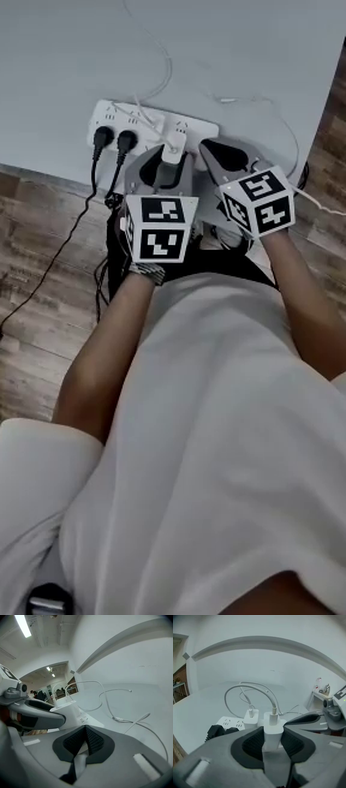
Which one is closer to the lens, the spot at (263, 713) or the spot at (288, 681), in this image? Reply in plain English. The spot at (263, 713), I think.
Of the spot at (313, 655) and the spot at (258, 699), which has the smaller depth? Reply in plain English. the spot at (258, 699)
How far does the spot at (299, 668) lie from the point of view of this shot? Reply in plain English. About 0.736 meters from the camera.
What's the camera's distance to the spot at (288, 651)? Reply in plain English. It's about 0.668 meters away.
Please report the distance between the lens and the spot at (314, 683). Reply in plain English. About 0.753 meters from the camera.
